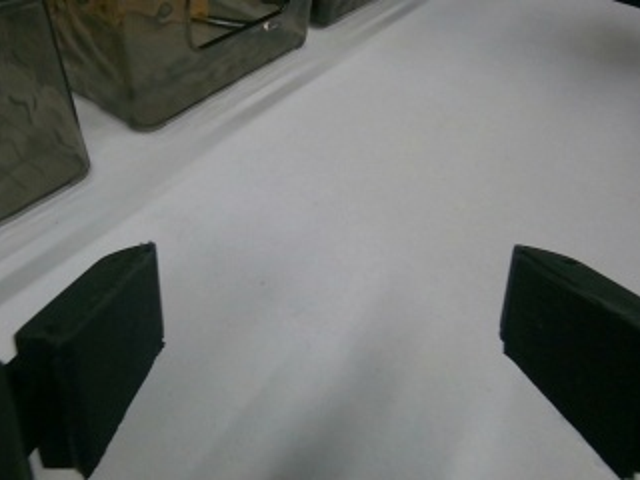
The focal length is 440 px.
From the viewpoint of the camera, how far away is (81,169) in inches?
7.21

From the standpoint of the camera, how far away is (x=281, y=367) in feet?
0.486

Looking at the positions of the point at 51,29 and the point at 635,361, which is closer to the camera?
the point at 635,361

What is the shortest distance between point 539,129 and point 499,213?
0.313 ft

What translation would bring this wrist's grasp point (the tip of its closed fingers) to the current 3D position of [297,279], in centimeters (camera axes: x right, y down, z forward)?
(-1.2, 0.8, 5.9)

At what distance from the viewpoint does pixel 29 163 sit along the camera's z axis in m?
0.160

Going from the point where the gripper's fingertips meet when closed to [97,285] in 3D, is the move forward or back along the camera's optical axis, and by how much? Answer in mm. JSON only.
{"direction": "back", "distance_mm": 42}

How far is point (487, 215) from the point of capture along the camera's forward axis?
0.219 meters

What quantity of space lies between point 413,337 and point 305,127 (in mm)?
130

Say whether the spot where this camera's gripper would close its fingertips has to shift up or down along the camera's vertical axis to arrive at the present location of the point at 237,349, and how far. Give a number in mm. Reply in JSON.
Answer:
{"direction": "down", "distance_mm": 30}

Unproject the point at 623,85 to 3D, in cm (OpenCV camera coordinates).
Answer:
(23.0, -11.8, 34.2)

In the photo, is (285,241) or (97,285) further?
(285,241)

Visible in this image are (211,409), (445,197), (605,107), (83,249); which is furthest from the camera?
(605,107)

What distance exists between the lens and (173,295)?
6.21 inches

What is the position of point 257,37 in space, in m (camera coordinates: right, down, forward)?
(-0.037, -0.117, 0.247)

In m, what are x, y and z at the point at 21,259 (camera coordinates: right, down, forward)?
(-0.112, 0.007, 0.155)

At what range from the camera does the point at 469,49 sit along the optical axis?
34.0 centimetres

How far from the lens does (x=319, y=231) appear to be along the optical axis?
0.191 metres

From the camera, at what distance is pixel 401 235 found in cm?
19.9

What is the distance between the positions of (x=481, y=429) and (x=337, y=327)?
0.058 m

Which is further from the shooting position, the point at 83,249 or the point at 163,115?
the point at 163,115

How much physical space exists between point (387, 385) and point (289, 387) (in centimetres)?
3.4

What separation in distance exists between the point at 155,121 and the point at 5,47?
0.270ft

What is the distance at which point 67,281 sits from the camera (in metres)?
0.153

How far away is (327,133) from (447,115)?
0.275 ft

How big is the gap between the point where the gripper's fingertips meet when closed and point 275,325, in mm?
54

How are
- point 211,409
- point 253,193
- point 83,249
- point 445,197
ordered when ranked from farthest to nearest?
point 445,197
point 253,193
point 83,249
point 211,409
